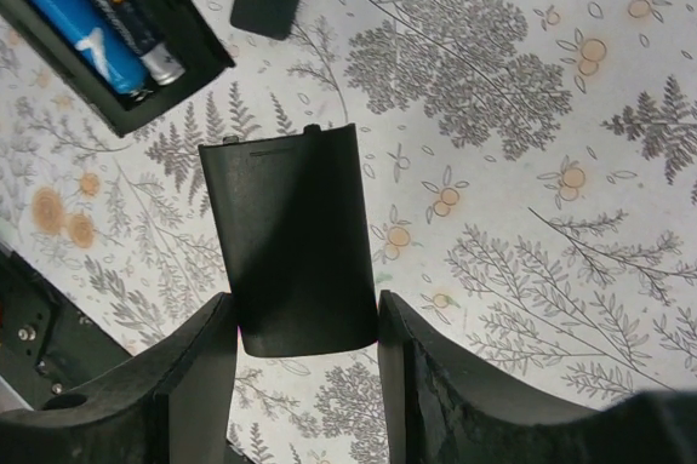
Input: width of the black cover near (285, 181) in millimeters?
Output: 38 mm.
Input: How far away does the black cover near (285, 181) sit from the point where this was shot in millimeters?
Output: 130 mm.
